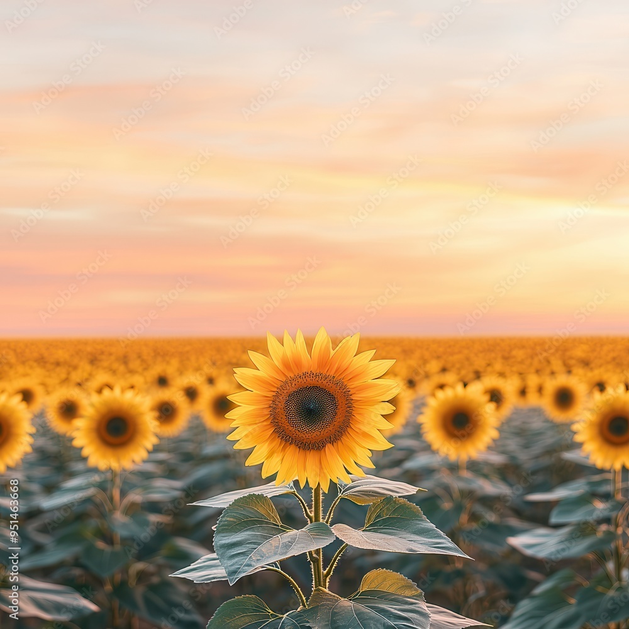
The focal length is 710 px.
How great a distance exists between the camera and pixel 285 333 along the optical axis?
98.4 inches

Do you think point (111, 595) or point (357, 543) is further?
point (111, 595)

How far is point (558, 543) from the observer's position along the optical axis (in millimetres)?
5855

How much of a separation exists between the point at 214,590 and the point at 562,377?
7.74 meters

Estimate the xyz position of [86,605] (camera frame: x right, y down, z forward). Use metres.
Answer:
(-1.59, 2.02, 4.97)

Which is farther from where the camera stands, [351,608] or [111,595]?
[111,595]

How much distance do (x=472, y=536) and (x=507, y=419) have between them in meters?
8.89

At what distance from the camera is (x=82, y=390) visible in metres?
14.7

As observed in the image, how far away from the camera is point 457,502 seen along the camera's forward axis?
328 inches

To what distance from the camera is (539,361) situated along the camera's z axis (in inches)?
1378

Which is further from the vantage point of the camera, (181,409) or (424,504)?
(181,409)

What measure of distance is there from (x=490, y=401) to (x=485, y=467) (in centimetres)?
136

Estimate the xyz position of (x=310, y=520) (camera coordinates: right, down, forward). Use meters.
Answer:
(-0.01, 0.71, 2.45)

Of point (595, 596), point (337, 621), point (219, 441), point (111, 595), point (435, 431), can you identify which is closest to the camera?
point (337, 621)

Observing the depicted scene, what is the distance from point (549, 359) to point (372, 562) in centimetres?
2945

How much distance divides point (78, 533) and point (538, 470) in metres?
10.1

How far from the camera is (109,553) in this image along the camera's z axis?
6.85m

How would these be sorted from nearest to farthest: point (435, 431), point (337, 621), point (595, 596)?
point (337, 621)
point (595, 596)
point (435, 431)

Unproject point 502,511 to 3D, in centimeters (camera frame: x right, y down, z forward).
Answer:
(287, 300, 1091)

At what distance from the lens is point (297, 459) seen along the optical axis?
8.79 ft

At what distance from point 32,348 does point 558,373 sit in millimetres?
52628

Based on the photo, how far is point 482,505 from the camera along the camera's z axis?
10891 millimetres

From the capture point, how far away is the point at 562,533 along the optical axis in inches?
237
